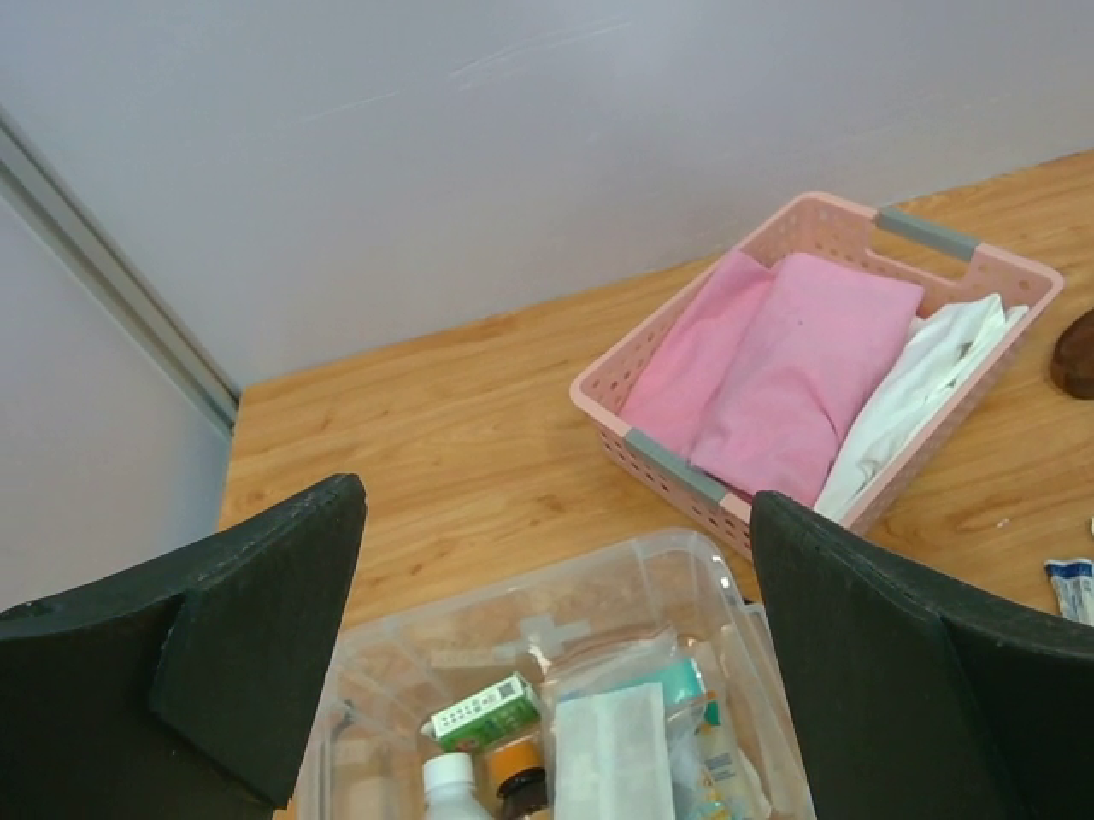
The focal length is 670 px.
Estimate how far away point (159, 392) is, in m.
0.603
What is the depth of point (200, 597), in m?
0.083
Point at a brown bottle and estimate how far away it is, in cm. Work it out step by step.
Location: (515, 764)
Endpoints: (498, 788), (546, 777)
Span in the image = √((546 − 498)² + (788 − 777)²) = 49 px
Real span ≈ 2.7 cm
Distance = focal length × real span ÷ span in the image = 670 × 2.7 ÷ 49 = 36.9 cm
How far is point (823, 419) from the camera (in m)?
0.425
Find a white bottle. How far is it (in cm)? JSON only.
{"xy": [450, 773], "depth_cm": 37.1}
